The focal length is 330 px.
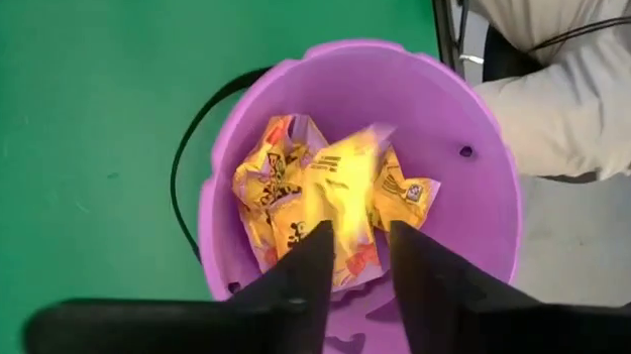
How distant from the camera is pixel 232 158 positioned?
0.17 m

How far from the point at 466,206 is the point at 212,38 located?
24.1 centimetres

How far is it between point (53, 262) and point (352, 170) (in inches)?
8.99

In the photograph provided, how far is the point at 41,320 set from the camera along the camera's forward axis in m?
0.04

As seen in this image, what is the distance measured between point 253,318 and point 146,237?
0.840 feet

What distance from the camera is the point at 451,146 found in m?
0.22

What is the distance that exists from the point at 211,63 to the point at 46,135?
0.13 meters

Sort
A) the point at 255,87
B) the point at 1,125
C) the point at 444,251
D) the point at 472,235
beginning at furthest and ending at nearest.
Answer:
the point at 1,125, the point at 472,235, the point at 255,87, the point at 444,251

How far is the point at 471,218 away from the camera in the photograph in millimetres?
214

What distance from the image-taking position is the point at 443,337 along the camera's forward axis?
0.06 meters

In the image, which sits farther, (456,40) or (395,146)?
(456,40)

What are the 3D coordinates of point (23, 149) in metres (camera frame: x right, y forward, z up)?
(-0.212, 0.238, 0.020)

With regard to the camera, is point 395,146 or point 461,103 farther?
point 395,146

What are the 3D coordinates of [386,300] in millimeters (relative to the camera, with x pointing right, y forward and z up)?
(51, 235, -89)

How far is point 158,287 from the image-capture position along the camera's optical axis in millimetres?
256

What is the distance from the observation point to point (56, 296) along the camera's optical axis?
238mm

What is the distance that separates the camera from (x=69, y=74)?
0.25 m
